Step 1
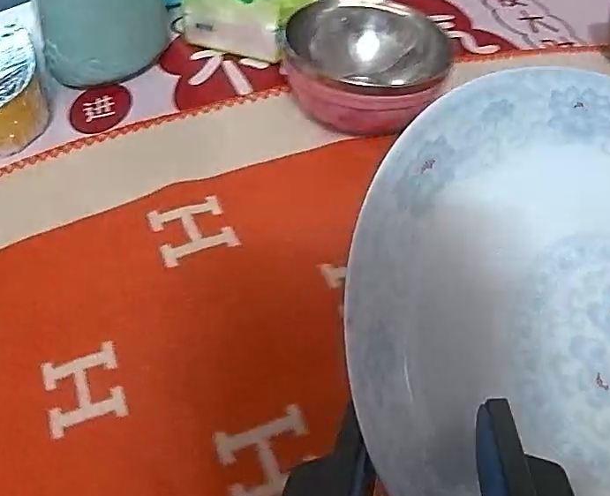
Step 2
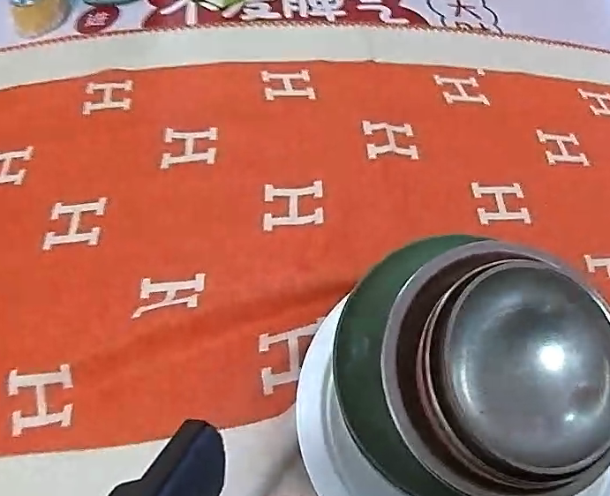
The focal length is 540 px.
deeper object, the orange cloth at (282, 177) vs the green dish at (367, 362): The orange cloth
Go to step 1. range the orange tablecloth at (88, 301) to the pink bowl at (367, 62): 0.25m
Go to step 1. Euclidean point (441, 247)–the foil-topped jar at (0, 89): 0.38m
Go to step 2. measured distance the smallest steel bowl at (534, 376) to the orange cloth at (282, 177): 0.26m
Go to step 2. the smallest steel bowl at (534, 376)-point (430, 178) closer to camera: The smallest steel bowl at (534, 376)
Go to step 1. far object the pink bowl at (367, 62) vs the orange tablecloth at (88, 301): The pink bowl
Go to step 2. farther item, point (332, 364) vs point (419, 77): Point (419, 77)
